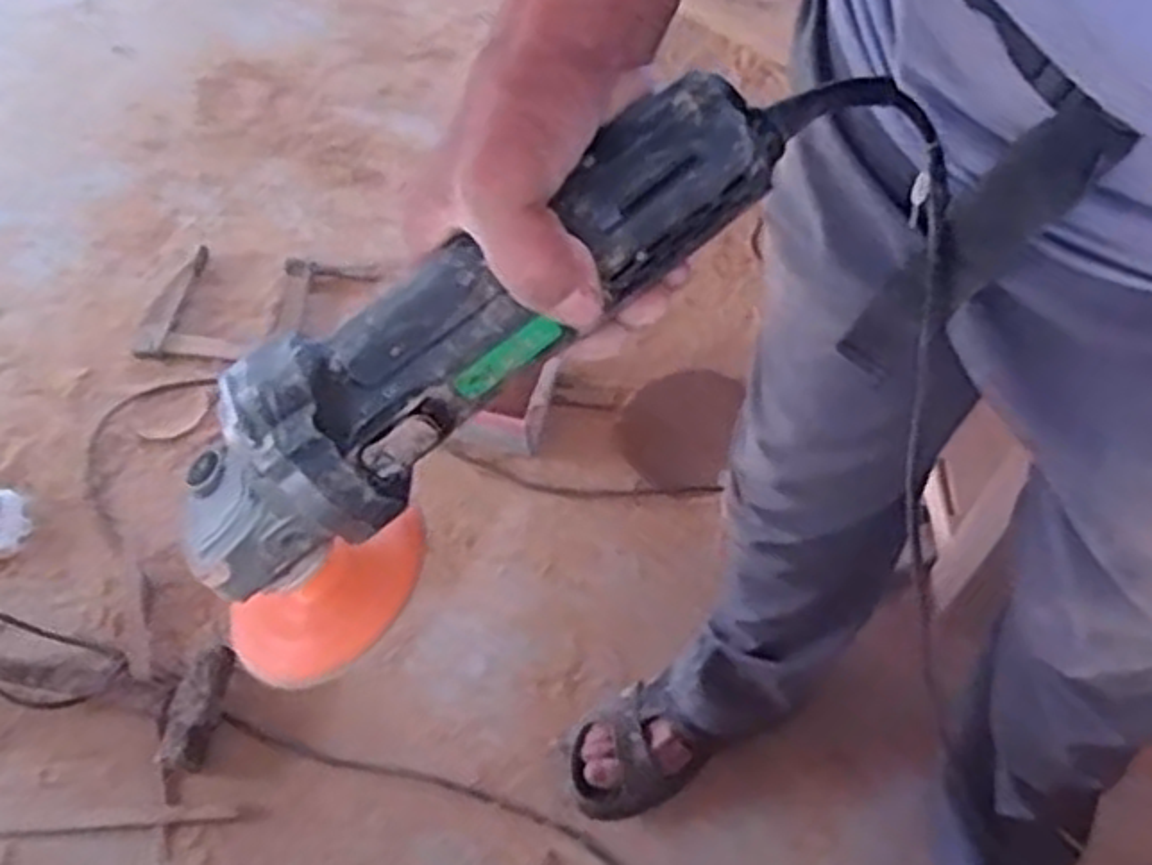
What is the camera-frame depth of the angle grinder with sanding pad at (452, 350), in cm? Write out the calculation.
Edges: (184, 526), (782, 139)
Physical size across the view ≈ 26.3 cm
Size in pixels = √((782 − 184)² + (526 − 139)²) = 712 px
Focal length ≈ 1110 px
Depth = focal length × physical size ÷ size in pixels = 1110 × 26.3 ÷ 712 = 41.0 cm
